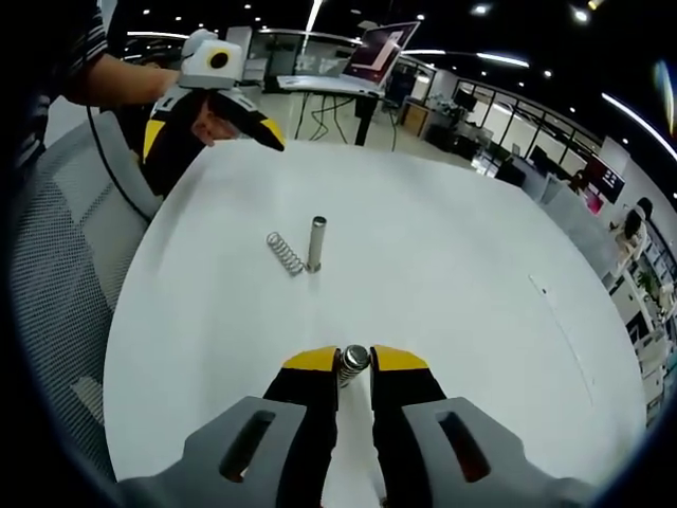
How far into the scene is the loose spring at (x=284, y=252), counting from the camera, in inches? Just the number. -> 8.6
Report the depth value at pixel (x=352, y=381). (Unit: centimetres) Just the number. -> 14.6
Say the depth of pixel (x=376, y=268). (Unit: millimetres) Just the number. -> 238
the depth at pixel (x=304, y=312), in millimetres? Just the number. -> 182
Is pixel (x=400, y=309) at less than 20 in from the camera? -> yes
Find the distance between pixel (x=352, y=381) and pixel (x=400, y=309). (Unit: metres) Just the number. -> 0.085
